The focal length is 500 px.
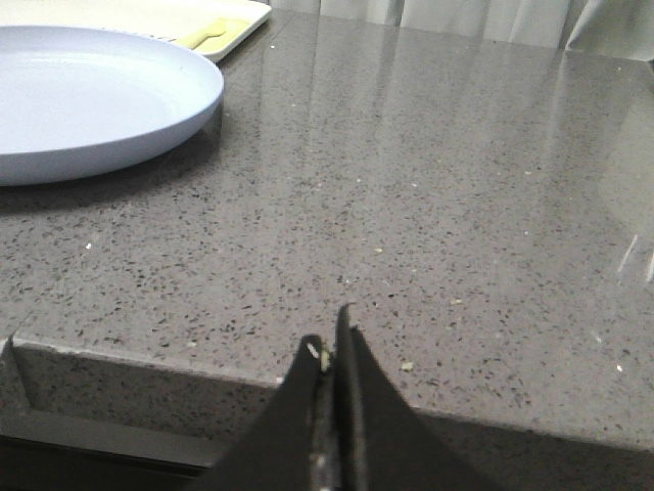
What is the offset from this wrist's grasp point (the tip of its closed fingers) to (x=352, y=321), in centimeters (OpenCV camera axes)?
(0.8, 0.4, 8.7)

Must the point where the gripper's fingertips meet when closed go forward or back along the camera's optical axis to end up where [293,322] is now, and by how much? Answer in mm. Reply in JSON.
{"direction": "forward", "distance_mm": 82}

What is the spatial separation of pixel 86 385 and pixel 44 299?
39 millimetres

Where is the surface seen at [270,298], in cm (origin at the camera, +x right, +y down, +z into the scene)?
(-2.2, 2.7, 20.9)

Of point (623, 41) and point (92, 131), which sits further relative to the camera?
point (623, 41)

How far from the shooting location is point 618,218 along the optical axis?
0.30 m

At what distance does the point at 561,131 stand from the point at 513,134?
1.94 inches

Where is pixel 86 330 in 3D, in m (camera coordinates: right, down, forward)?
(-0.086, 0.035, 0.184)

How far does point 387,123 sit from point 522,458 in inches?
10.65

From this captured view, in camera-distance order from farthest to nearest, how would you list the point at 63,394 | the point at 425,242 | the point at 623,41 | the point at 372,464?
the point at 623,41, the point at 425,242, the point at 63,394, the point at 372,464

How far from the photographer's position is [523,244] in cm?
26.6

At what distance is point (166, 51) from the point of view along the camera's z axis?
386 mm

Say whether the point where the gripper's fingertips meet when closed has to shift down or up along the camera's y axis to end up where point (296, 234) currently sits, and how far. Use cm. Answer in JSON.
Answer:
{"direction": "up", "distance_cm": 3.1}

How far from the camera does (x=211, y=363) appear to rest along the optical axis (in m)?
0.18

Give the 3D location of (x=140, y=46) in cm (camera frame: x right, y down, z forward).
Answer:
(-14.2, -14.5, 39.4)

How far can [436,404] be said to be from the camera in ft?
0.57

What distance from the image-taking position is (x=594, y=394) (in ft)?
0.61

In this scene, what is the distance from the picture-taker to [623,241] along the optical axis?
11.06 inches

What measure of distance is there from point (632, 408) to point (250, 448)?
168mm

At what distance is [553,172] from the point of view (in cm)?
34.8

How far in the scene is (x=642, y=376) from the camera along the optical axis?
197 mm

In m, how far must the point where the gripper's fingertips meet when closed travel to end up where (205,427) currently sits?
0.09

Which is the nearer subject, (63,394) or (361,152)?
(63,394)

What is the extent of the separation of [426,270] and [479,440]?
0.273 feet

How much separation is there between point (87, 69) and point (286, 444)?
393 millimetres

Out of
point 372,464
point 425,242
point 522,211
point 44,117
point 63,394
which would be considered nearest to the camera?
point 372,464

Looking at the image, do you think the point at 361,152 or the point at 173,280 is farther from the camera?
the point at 361,152
